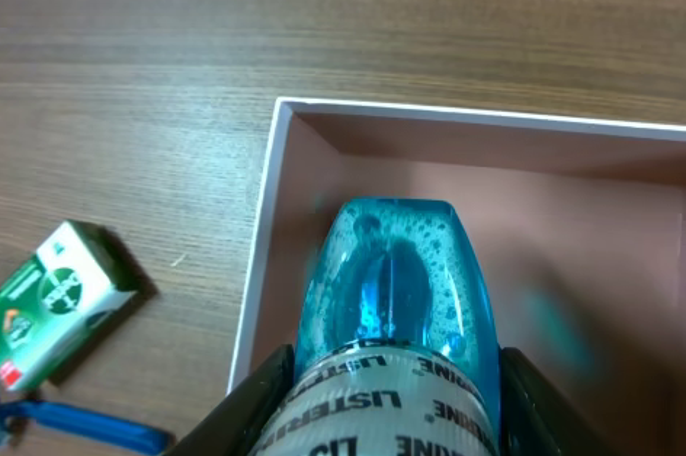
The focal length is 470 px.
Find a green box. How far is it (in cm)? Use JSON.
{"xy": [70, 285], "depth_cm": 26.3}
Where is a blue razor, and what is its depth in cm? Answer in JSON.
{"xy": [70, 420], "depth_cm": 27.1}
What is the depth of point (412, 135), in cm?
21.7
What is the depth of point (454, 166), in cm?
26.7
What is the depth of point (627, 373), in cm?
23.8
